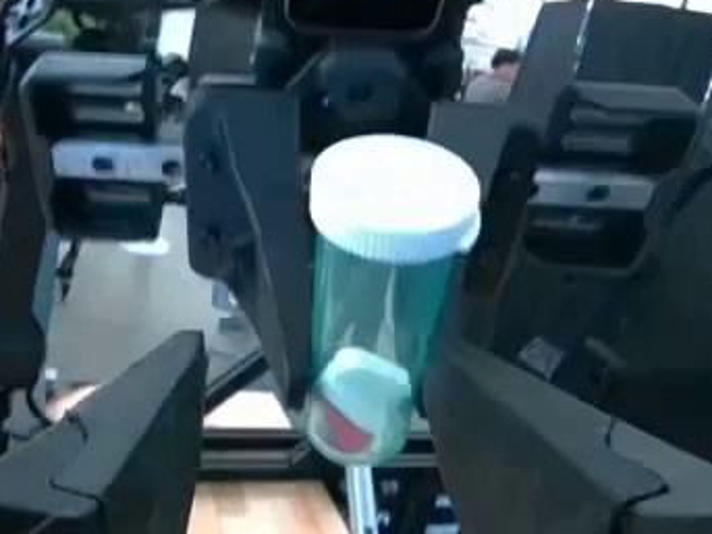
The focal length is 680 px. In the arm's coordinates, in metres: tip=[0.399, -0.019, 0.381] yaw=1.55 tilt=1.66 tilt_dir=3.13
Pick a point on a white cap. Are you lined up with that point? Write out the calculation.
White cap: at (393, 198)
Spot straight below the gripper: (328, 366)
Error right in the image ≈ 0.004 m
Error up in the image ≈ -0.002 m
Image right, in the arm's axes = (cos(yaw), sin(yaw)) = (cos(1.55), sin(1.55)) = (0.021, 1.000)
Image up, in the arm's axes = (-sin(yaw), cos(yaw)) = (-1.000, 0.021)
Move = error right × image right + error up × image up = 0.004 × (0.021, 1.000) + (-0.002) × (-1.000, 0.021) = (0.002, 0.004) m
Target = tip + move = (0.399, -0.019) + (0.002, 0.004) = (0.401, -0.015) m
Distance to move = √(0.002² + 0.004²) = 0.004 m
Lined up (within 0.02 m)? 0.004 < 0.02, so yes
